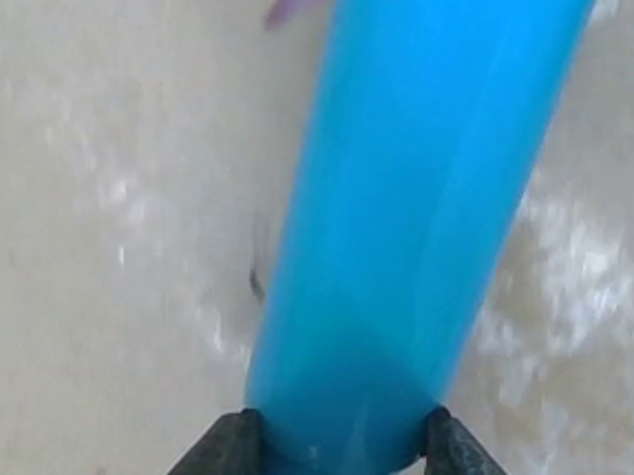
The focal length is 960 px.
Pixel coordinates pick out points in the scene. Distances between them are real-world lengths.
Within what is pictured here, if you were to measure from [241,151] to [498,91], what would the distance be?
52 mm

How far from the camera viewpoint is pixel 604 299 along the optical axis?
0.161m

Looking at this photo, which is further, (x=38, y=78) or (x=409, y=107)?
(x=38, y=78)

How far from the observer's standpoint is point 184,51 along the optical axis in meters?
0.151

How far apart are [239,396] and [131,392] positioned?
0.020 m

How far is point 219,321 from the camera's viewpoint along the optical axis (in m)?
0.167

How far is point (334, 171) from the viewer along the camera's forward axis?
0.407ft

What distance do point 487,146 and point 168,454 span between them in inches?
3.58

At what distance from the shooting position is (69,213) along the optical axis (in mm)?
162

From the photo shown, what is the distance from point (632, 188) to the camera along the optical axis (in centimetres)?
15.4

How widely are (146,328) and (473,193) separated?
0.071m

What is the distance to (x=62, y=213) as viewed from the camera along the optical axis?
0.530 ft

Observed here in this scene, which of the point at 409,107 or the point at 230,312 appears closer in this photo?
the point at 409,107

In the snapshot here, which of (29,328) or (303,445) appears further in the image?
(29,328)

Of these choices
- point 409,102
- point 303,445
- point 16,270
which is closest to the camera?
point 409,102

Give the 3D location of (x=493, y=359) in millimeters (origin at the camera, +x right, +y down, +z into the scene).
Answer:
(31, 21, 166)

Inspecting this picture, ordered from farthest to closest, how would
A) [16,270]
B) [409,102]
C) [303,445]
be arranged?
[16,270]
[303,445]
[409,102]

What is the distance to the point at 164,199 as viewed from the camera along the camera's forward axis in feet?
0.524

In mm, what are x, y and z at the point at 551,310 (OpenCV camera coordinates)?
(40, 13, 162)

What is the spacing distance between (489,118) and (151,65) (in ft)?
0.195

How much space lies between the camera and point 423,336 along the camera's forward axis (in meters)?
0.130

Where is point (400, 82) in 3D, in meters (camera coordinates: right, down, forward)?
(0.010, -0.018, 0.116)
